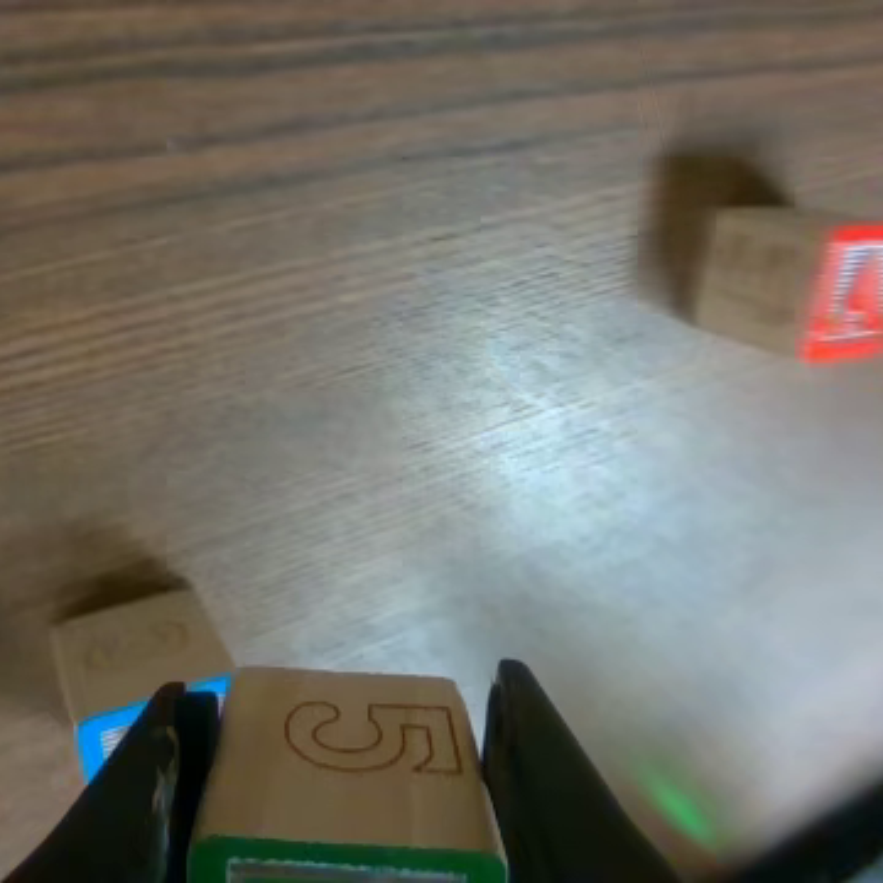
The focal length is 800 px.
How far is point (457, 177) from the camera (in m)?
0.16
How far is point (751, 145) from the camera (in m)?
0.19
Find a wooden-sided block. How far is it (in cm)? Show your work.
Location: (805, 271)
Opposite edges: (796, 354), (816, 211)
Size in pixels = √((816 − 796)² + (354 − 211)²) = 144 px
Physical size ≈ 3.1 cm
Distance from the camera = focal length × physical size / size in pixels = 800 × 3.1 / 144 = 17.2 cm
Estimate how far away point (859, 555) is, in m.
0.28
